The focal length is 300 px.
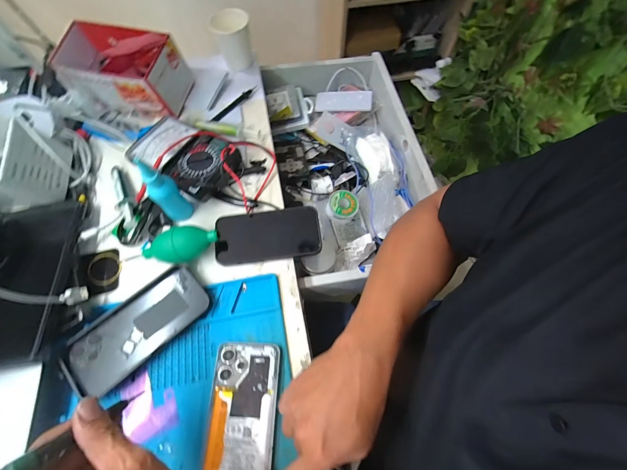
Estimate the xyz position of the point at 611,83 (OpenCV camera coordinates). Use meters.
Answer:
(0.473, -0.241, 0.470)

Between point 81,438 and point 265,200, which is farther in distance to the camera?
point 265,200

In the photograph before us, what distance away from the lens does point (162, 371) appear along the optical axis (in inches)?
14.17

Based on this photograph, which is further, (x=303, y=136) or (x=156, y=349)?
(x=303, y=136)

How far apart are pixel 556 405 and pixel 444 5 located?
3.623 ft

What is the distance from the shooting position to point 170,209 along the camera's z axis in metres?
0.423

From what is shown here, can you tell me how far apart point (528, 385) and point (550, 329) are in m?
0.043

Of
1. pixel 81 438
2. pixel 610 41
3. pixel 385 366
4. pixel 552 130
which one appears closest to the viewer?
pixel 81 438

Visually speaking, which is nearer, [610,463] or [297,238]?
[610,463]

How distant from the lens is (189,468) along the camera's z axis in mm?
324

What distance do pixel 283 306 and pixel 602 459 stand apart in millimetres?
303

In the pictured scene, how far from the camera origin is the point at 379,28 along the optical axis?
38.00 inches

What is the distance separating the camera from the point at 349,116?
0.626 m

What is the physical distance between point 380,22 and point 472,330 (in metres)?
1.021

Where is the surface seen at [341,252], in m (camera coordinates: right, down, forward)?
(0.049, 0.031, 0.518)

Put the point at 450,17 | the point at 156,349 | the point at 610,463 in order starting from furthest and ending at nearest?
1. the point at 450,17
2. the point at 156,349
3. the point at 610,463

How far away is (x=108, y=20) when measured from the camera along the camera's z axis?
1.577 metres

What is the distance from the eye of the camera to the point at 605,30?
56.6 centimetres

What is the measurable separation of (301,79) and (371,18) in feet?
1.498

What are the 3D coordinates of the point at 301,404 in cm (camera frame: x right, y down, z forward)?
(-1.1, 16.0, 28.0)

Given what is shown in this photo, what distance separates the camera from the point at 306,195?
0.563 meters

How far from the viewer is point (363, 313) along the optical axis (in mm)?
326

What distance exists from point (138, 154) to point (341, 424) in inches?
17.97
